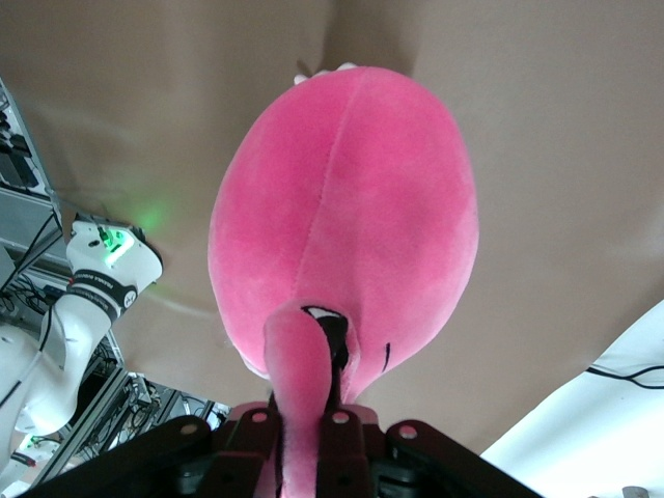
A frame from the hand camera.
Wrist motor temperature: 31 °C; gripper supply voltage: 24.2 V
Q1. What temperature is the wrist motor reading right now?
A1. The wrist motor is reading 31 °C.

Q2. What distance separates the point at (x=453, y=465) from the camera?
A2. The z-distance from the camera to the point at (x=453, y=465) is 9.6 centimetres.

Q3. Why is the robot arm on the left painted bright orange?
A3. It isn't orange; it's white with black bands.

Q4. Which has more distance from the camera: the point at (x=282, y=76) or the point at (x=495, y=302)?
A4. Looking at the point at (x=495, y=302) and the point at (x=282, y=76), the one further back is the point at (x=495, y=302).

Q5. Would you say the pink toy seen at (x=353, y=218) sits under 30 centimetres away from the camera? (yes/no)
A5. yes

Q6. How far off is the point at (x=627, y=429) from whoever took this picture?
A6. Measured from the camera, the point at (x=627, y=429) is 94.1 centimetres away.

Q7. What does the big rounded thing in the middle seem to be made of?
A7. It seems to be made of soft, plush fabric with a stitched seam.

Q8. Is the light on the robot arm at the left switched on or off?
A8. On, glowing green

